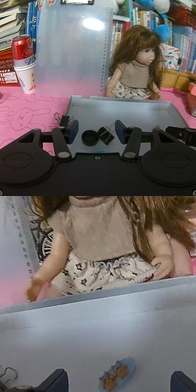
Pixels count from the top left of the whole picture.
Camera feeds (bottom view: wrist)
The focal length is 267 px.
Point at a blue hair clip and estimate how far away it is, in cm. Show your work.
Pixel: (118, 375)
Edge pixels: (100, 390), (133, 359)
Span in pixels = sqrt((133 - 100)^2 + (390 - 359)^2) = 45 px
Actual span: about 3.9 cm
Distance from the camera = focal length * actual span / span in pixels = 267 * 3.9 / 45 = 23.1 cm
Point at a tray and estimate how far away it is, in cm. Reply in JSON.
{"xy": [77, 339], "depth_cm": 26.9}
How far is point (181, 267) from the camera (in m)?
0.280
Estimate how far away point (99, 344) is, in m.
0.257
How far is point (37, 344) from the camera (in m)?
0.282
